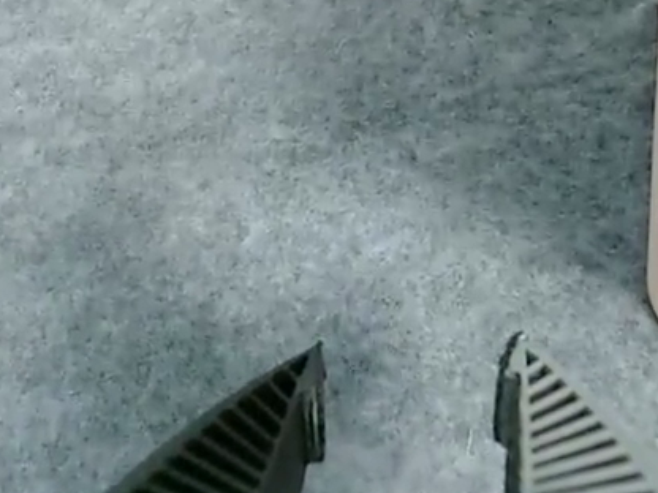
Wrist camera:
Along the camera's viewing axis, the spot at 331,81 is 22 cm out.
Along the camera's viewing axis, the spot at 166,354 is 21 cm out.
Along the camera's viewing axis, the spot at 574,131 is 19 cm out.
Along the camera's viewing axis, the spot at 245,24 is 24 cm out.
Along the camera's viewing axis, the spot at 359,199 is 20 cm out.
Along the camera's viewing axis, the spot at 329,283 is 20 cm out.
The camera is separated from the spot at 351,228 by 20 cm.
